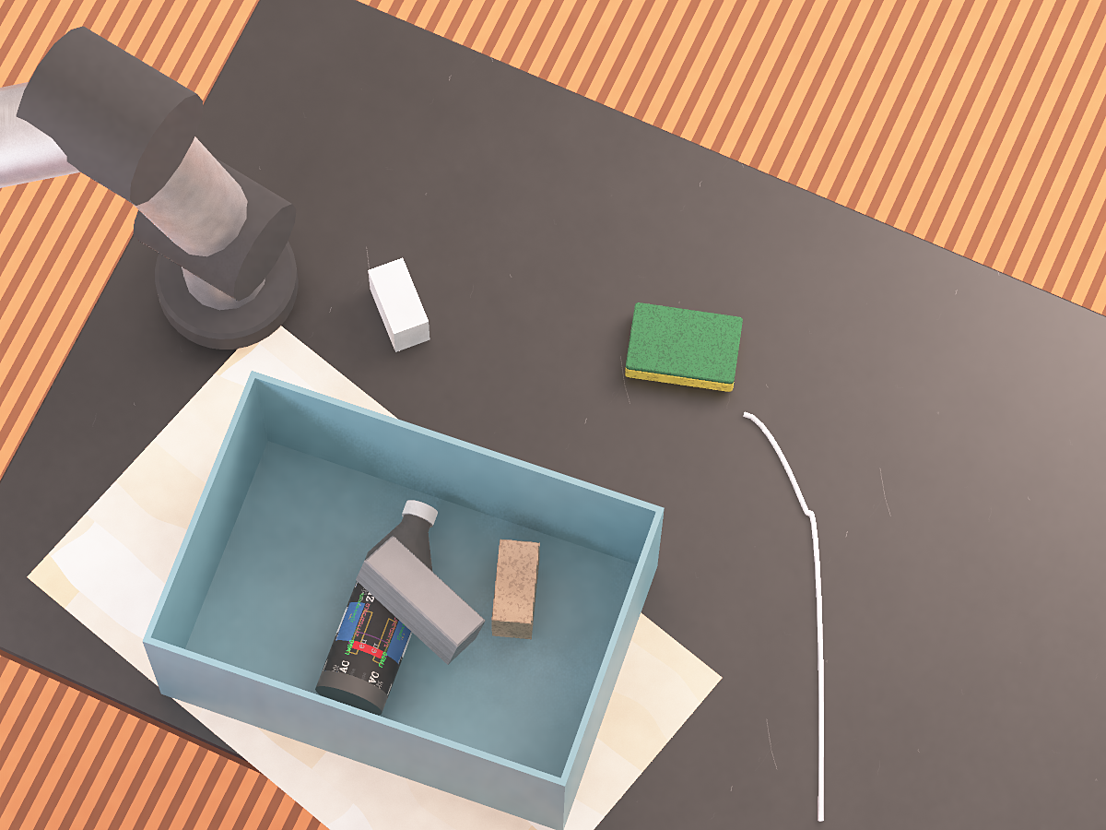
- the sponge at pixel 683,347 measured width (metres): 0.07
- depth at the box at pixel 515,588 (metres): 3.19
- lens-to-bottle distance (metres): 3.16
